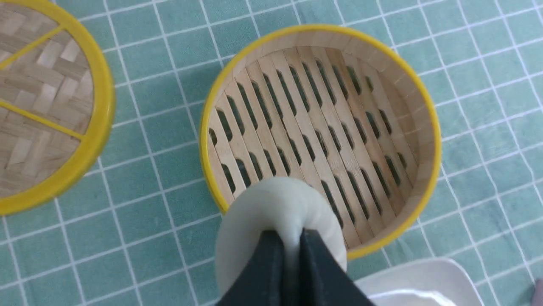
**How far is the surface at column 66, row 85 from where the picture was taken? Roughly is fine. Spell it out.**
thirty-six centimetres

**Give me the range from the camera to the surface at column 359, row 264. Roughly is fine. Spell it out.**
thirty-eight centimetres

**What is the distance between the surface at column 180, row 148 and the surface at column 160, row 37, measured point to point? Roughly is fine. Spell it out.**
twelve centimetres

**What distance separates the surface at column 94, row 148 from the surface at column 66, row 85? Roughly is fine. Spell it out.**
seven centimetres

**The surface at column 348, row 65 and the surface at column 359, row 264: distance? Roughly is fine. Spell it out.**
twenty centimetres

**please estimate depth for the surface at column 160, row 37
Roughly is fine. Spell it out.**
forty centimetres

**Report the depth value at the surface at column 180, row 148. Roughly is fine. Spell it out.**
thirty-nine centimetres

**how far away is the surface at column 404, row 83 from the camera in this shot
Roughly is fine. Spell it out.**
thirty-seven centimetres

